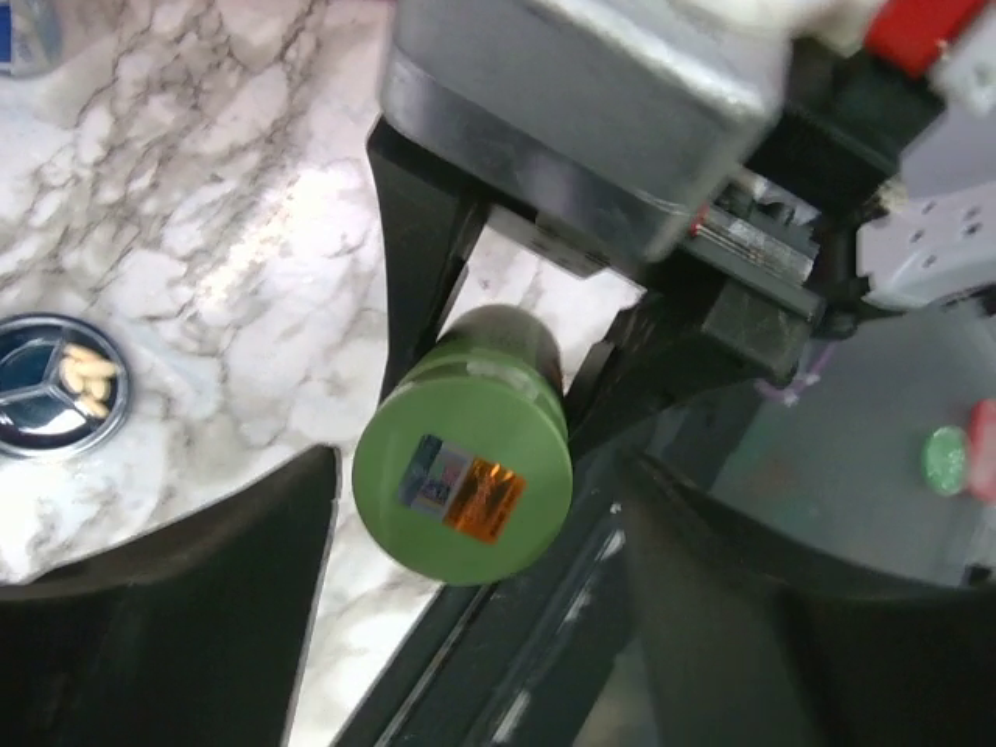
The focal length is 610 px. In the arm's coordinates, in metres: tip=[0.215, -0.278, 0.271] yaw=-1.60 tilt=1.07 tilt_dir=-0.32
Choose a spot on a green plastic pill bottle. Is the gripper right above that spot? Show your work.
Green plastic pill bottle: pixel (461, 462)
Spot straight below the gripper: (476, 457)
Offset right in the picture ≈ -0.010 m
Offset up in the picture ≈ -0.001 m
Picture right, in the arm's axes = (cos(yaw), sin(yaw)) = (cos(-1.60), sin(-1.60)) = (-0.029, -1.000)
Picture up, in the arm's axes = (-sin(yaw), cos(yaw)) = (1.000, -0.029)
Move = offset right × picture right + offset up × picture up = -0.010 × (-0.029, -1.000) + (-0.001) × (1.000, -0.029) = (-0.001, 0.010) m
Target = tip + move = (0.215, -0.278) + (-0.001, 0.010) = (0.214, -0.268) m
Distance to move = √((-0.001)² + 0.010²) = 0.010 m
Lined up (within 0.02 m)? 0.010 < 0.02, so yes
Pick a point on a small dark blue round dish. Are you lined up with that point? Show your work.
Small dark blue round dish: pixel (47, 424)
Spot straight below the gripper: (476, 457)
Offset right in the picture ≈ -0.129 m
Offset up in the picture ≈ 0.017 m
Picture right, in the arm's axes = (cos(yaw), sin(yaw)) = (cos(-1.60), sin(-1.60)) = (-0.029, -1.000)
Picture up, in the arm's axes = (-sin(yaw), cos(yaw)) = (1.000, -0.029)
Move = offset right × picture right + offset up × picture up = -0.129 × (-0.029, -1.000) + 0.017 × (1.000, -0.029) = (0.021, 0.129) m
Target = tip + move = (0.215, -0.278) + (0.021, 0.129) = (0.236, -0.149) m
Distance to move = √(0.021² + 0.129²) = 0.131 m
Lined up (within 0.02 m)? 0.131 ≥ 0.02, so no
